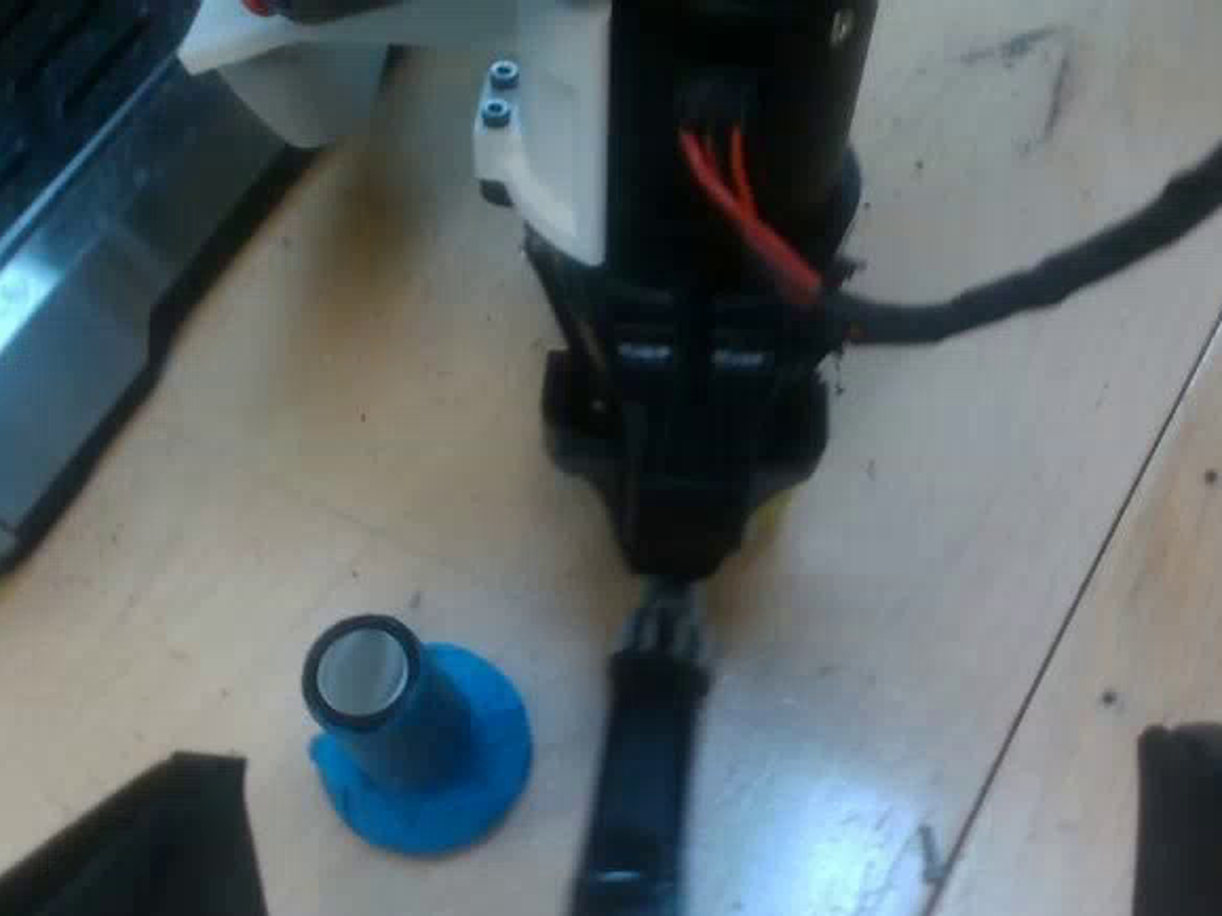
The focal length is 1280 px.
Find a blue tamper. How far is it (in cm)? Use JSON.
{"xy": [421, 754], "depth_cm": 27.2}
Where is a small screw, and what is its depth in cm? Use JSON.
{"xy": [497, 115], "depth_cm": 25.4}
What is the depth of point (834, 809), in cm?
30.9
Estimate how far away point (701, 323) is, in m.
0.240
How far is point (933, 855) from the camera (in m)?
0.305
